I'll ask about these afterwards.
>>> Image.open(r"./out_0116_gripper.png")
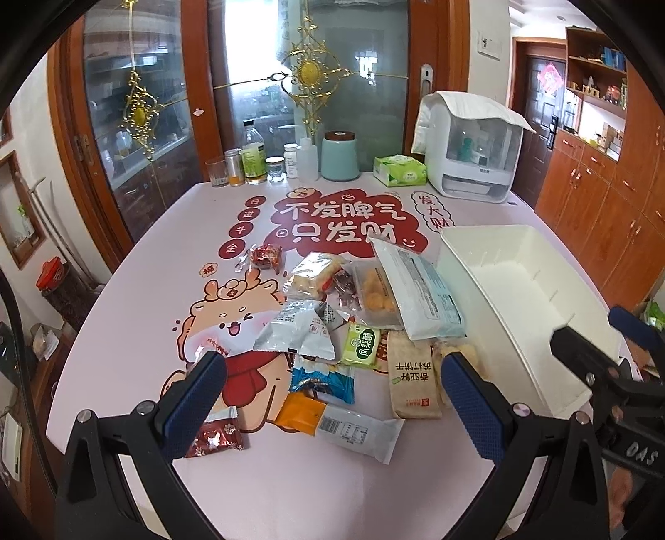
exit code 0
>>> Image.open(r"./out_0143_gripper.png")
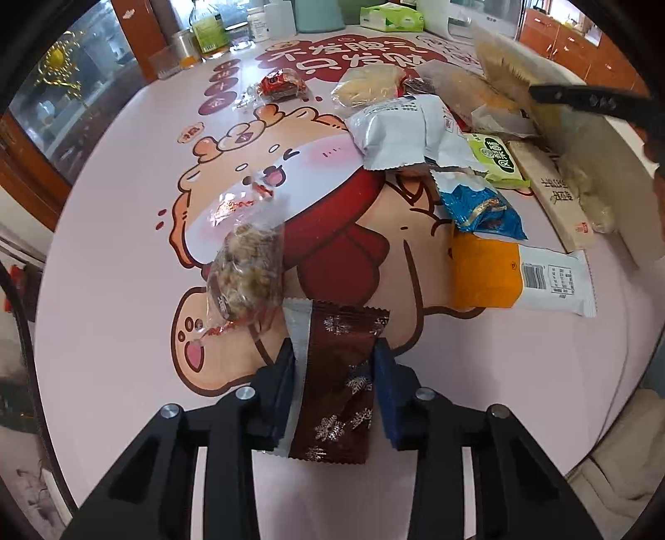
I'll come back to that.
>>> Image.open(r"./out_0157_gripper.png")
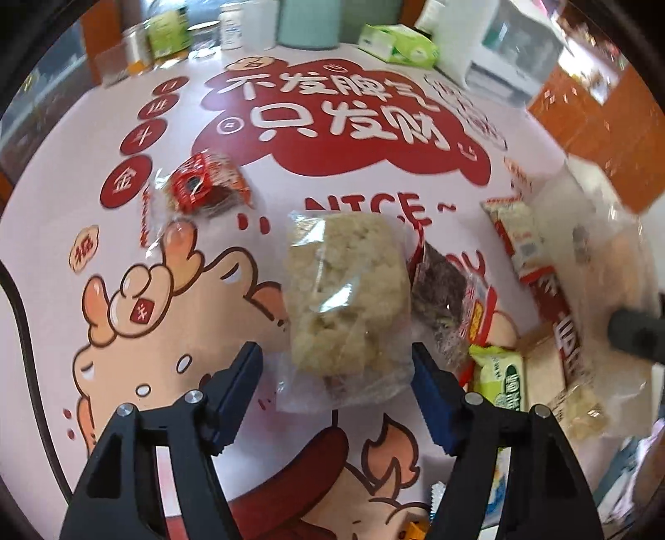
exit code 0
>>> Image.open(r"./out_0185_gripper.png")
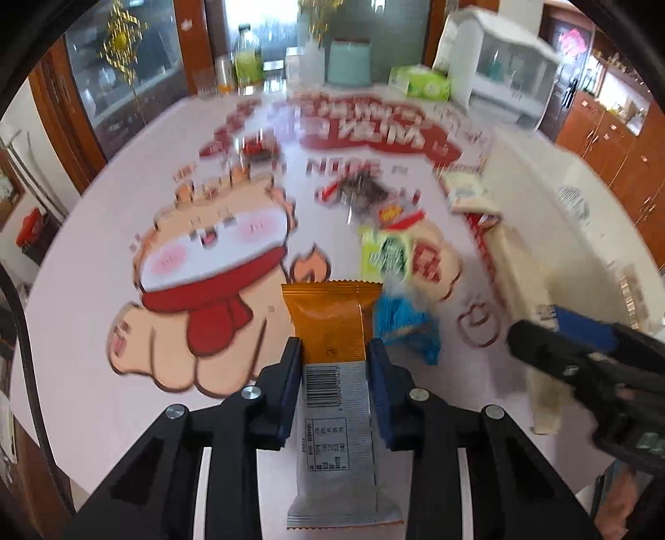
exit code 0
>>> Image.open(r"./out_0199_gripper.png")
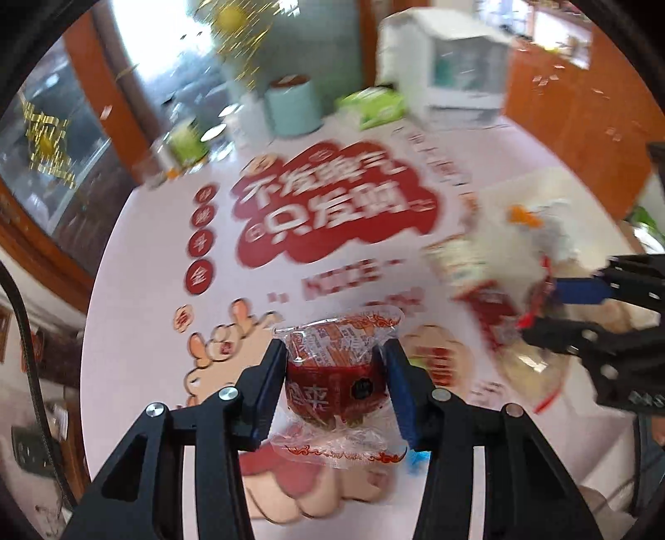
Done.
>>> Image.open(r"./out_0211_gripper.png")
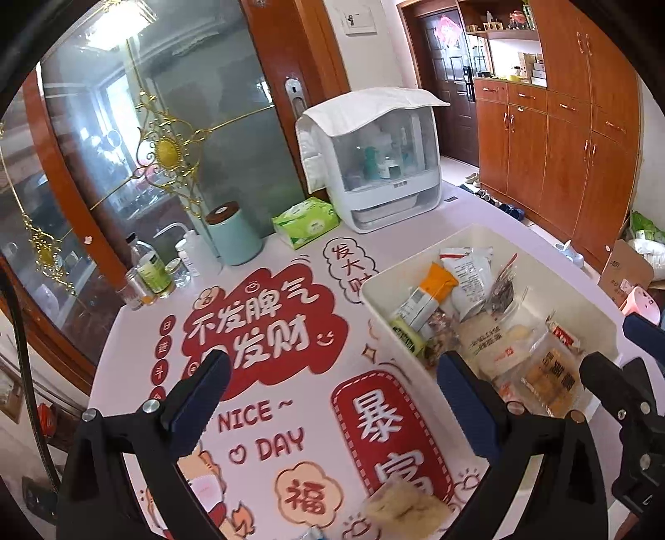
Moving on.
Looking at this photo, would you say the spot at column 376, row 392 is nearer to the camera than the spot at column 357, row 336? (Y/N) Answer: Y.
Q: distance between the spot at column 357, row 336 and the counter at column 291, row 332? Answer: 111 mm.
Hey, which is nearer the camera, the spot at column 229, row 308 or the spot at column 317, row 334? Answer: The spot at column 317, row 334.
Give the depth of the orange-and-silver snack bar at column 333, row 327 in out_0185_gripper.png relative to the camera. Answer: 125 mm.
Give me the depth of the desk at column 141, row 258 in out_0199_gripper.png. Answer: 385 mm.
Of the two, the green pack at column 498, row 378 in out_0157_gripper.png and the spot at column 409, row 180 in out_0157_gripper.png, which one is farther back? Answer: The spot at column 409, row 180 in out_0157_gripper.png.
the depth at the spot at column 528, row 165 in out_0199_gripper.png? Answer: 407 mm.
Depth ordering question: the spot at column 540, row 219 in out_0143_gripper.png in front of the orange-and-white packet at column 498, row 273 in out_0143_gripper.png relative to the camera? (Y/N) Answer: N.
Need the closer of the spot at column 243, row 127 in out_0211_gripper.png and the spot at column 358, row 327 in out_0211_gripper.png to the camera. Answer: The spot at column 358, row 327 in out_0211_gripper.png.
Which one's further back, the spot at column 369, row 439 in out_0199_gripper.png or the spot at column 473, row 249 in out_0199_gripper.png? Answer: The spot at column 473, row 249 in out_0199_gripper.png.
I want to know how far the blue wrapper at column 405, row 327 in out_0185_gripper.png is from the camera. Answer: 136 mm.
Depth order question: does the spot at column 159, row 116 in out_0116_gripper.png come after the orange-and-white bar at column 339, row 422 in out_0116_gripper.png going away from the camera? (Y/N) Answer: Y.
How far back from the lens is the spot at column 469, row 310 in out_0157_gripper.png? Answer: 140 mm.
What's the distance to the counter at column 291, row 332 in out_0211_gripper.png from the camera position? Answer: 417 mm.
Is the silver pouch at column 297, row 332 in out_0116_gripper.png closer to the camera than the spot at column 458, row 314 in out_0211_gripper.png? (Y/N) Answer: Y.
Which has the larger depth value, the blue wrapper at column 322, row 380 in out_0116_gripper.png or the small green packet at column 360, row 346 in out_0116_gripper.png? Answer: The small green packet.
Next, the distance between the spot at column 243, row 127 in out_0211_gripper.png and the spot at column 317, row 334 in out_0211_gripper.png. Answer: 520 mm.
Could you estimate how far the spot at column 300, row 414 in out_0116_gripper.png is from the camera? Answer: 241 mm.
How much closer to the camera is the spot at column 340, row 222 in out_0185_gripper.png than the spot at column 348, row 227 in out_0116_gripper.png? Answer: 284 mm.
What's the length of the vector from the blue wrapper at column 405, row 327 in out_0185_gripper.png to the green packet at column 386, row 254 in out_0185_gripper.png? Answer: 65 mm.
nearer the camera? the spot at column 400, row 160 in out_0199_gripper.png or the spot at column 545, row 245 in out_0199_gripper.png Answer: The spot at column 545, row 245 in out_0199_gripper.png.
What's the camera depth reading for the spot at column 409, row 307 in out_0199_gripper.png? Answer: 285 mm.
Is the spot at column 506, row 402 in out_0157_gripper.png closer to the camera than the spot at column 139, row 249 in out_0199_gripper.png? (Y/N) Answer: Y.
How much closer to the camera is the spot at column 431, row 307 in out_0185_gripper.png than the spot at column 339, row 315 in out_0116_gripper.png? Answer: 149 mm.
